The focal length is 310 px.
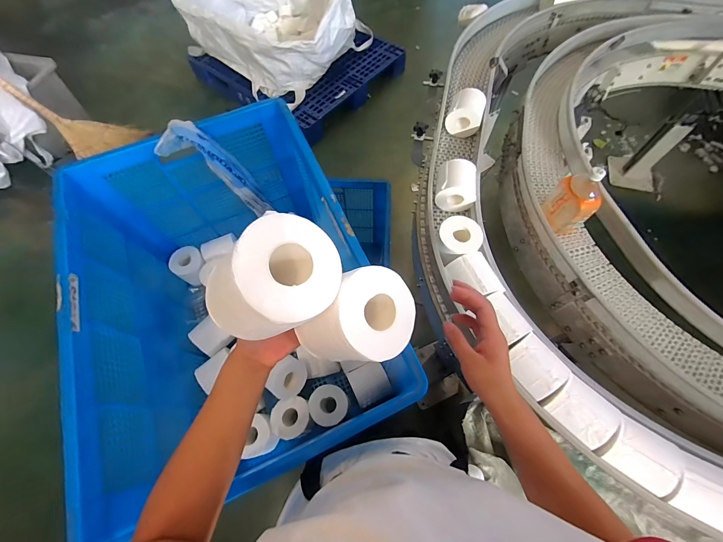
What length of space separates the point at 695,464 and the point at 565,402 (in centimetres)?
23.8

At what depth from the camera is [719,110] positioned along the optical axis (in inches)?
53.75

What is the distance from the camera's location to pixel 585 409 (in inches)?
23.69

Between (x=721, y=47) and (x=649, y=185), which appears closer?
(x=721, y=47)

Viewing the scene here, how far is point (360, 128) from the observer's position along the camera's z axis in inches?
93.79

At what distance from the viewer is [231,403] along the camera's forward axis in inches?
14.81

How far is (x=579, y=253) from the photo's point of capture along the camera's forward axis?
0.886 meters

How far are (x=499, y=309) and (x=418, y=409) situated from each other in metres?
0.931

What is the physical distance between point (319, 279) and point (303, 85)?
221.8 centimetres

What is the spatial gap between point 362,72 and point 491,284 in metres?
2.149

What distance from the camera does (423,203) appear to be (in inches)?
37.29

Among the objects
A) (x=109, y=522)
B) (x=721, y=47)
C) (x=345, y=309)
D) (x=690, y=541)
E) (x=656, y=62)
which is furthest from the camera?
(x=656, y=62)

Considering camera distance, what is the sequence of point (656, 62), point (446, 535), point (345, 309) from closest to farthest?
point (446, 535) < point (345, 309) < point (656, 62)

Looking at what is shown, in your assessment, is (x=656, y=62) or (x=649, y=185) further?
(x=649, y=185)

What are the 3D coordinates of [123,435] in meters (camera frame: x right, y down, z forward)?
(-0.438, 0.303, 0.576)

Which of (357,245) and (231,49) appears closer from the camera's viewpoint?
(357,245)

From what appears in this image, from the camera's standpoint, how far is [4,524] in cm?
136.1

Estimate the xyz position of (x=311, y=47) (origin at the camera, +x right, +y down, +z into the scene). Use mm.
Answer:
(-302, -1345, 1881)

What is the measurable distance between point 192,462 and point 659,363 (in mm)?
911

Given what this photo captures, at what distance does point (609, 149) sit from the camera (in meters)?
1.982

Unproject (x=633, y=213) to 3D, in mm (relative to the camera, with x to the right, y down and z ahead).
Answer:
(1773, -375, 2042)

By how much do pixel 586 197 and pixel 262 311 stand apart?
851 mm

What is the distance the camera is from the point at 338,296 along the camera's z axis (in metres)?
0.314
